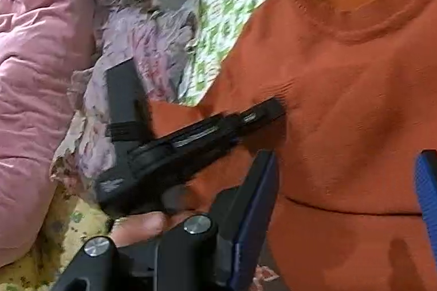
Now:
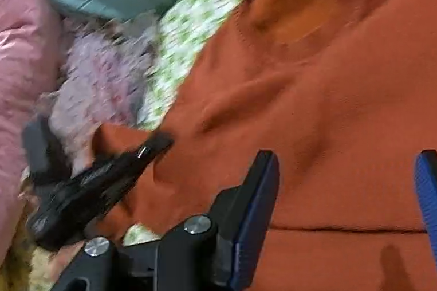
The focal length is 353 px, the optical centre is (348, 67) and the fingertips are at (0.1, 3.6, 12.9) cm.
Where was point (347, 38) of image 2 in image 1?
[420, 4]
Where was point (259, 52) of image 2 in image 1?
[315, 21]
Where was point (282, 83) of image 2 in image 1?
[343, 54]
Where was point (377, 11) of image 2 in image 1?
out of view
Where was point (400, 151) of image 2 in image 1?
out of view
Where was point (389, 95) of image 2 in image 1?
out of view
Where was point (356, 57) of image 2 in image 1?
[430, 25]
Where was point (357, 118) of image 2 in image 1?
[432, 92]
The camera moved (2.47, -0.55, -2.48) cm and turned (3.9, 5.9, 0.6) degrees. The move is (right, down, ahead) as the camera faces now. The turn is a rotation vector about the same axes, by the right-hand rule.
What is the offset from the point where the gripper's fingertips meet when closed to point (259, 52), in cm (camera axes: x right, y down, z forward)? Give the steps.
Match in image 1: (315, 21)
Lens distortion: too large to triangulate
Estimated depth ≈ 33.0 cm
Right of the camera ≈ -8.5 cm
Down from the camera ≈ -1.4 cm
From the fingertips = (right, down, depth) - fingertips = (-8.5, -1.4, 33.0) - (0.1, 3.6, 12.9) = (-8.6, -5.0, 20.1) cm
Would closing now pinch that exact spot? no
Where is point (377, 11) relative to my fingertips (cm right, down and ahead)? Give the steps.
Match in image 1: out of view, so can't triangulate
Estimated depth ≈ 24.8 cm
Right of the camera = (x - centre x) × depth / focal length = (377 - 348) × 24.8 / 353 = 2.0 cm
Down from the camera = (y - centre y) × depth / focal length = (11 - 67) × 24.8 / 353 = -3.9 cm
From the fingertips = (right, down, depth) - fingertips = (2.0, -3.9, 24.8) - (0.1, 3.6, 12.9) = (1.9, -7.5, 11.9) cm
Would closing now pinch that exact spot? no
